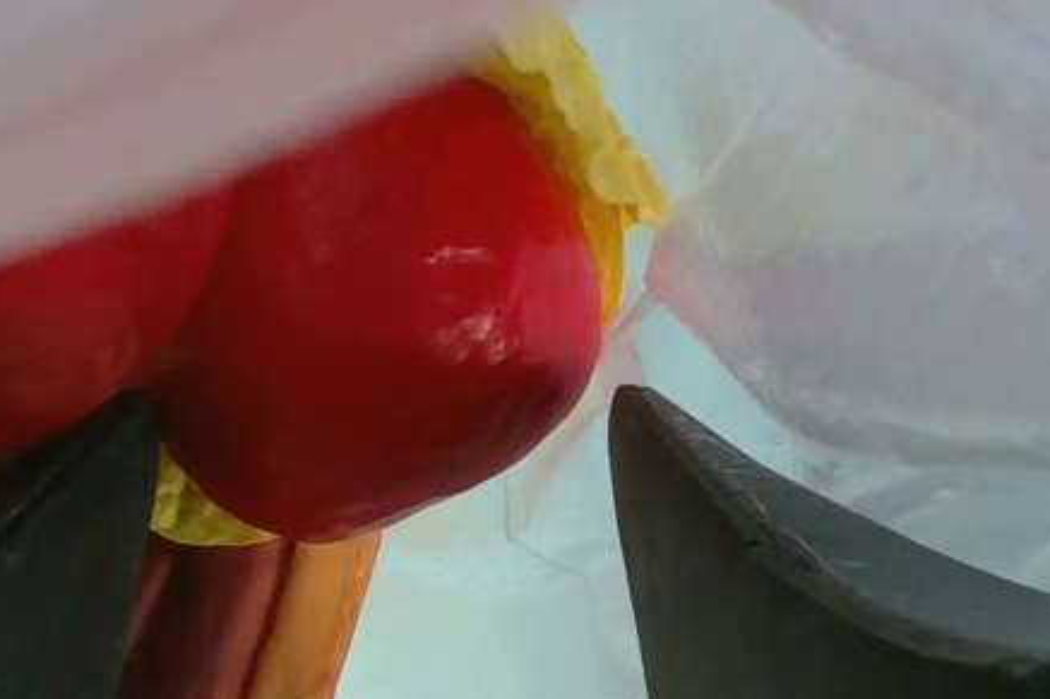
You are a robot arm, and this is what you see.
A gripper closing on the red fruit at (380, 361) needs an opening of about 6 centimetres.
